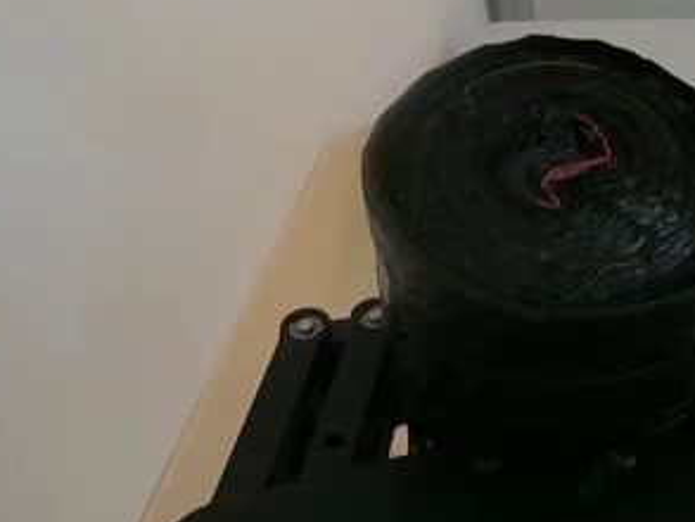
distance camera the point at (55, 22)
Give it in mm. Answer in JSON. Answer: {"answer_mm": 298}
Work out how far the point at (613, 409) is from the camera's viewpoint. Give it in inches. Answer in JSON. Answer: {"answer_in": 4.6}
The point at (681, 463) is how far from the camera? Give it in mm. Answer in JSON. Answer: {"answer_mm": 122}
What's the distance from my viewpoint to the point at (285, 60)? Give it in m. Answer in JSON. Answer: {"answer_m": 0.448}
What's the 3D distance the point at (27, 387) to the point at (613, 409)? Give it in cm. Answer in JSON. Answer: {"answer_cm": 24.4}
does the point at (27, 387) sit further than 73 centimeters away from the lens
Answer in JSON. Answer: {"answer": false}
